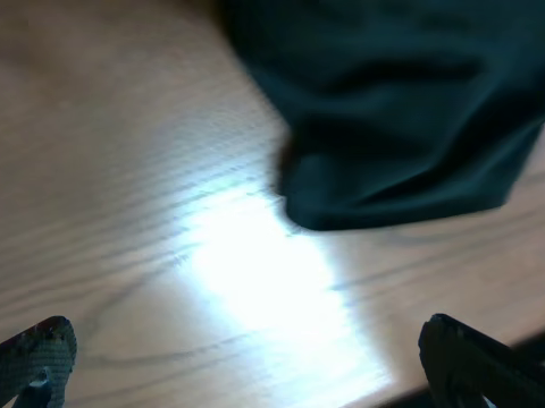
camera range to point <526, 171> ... 25 cm
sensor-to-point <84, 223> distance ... 19 cm
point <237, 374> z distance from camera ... 26 cm
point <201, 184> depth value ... 20 cm
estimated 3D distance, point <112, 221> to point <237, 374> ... 14 cm
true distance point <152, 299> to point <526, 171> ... 25 cm
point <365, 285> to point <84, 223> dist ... 18 cm
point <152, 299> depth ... 22 cm
